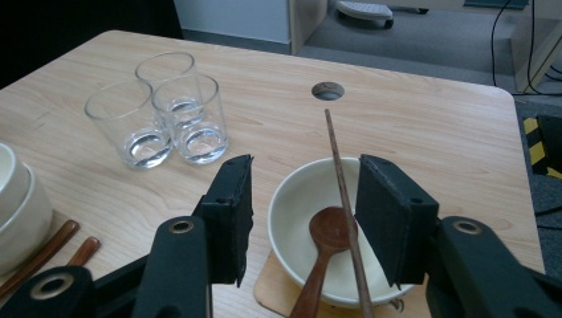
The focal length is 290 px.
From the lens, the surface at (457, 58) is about 1.531 m away.
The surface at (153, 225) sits 0.300 m from the camera.
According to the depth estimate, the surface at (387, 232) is 0.081 m from the camera.
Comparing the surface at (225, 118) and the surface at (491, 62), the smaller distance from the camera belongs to the surface at (225, 118).
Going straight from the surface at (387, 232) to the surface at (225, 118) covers 0.355 m.
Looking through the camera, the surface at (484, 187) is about 0.303 m away.
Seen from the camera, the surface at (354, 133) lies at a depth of 0.372 m.
